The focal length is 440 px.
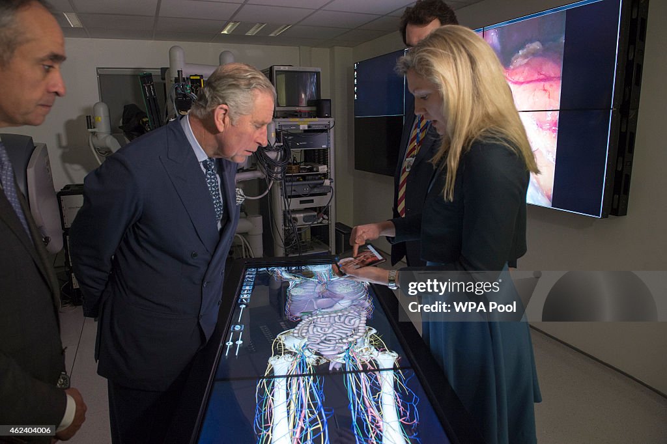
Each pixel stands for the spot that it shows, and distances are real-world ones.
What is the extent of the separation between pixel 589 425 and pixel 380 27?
3620 millimetres

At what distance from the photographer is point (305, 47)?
5359 millimetres

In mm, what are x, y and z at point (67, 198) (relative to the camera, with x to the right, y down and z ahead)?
(-2137, -191, 3564)

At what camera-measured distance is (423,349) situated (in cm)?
119

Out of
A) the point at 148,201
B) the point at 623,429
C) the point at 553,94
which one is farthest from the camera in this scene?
the point at 553,94

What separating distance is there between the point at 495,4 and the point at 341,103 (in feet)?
8.15

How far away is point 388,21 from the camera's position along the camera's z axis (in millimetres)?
4008

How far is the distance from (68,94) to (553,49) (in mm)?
4448

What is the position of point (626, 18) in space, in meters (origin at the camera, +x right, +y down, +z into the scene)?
(1.45, -1.01, 2.19)

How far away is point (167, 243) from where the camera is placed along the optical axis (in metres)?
1.27

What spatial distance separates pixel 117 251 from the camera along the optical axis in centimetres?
134

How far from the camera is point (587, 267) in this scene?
266 centimetres

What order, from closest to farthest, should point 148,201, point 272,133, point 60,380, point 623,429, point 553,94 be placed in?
point 60,380 → point 148,201 → point 623,429 → point 553,94 → point 272,133

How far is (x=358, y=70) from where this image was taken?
4789 millimetres

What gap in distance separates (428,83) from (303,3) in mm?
2560

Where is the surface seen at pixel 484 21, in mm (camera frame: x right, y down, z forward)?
(1144, -1524, 3365)

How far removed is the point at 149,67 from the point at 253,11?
1746 millimetres

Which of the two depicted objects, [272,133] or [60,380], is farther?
[272,133]

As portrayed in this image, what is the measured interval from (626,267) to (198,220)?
233 centimetres

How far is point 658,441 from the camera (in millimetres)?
2096

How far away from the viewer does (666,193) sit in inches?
87.8

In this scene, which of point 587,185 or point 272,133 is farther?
point 272,133

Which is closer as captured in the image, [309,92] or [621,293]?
[621,293]
